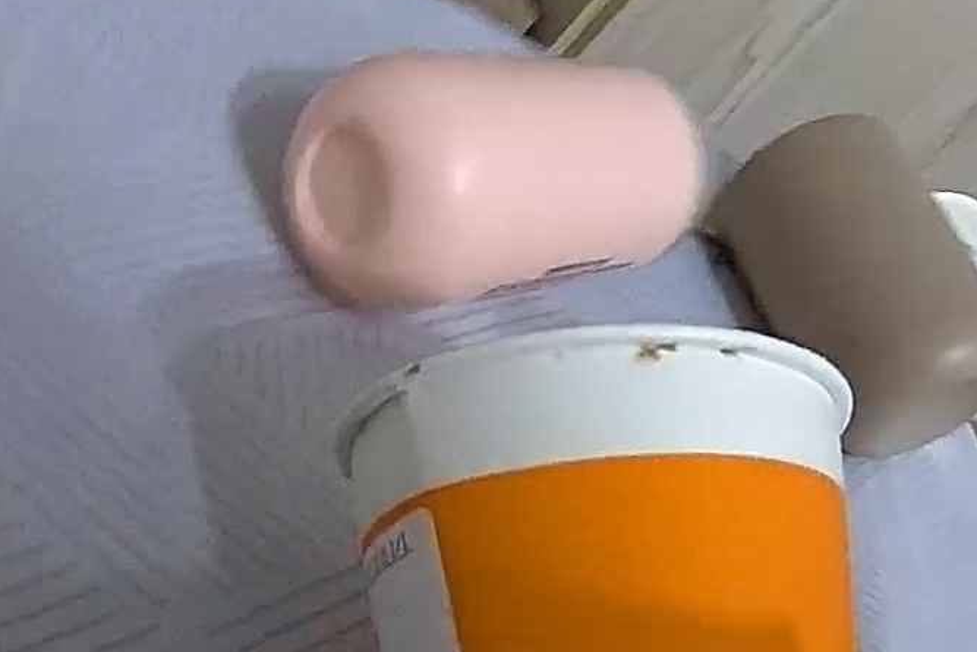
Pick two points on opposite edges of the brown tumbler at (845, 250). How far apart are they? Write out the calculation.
Real size: about 12.0 cm
Edge pixels: (774, 139), (959, 428)
Size in pixels = sqrt((959 - 774)^2 + (428 - 139)^2) = 343 px
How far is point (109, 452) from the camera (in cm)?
18.6
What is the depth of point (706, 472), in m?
0.136
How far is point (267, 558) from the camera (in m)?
0.198
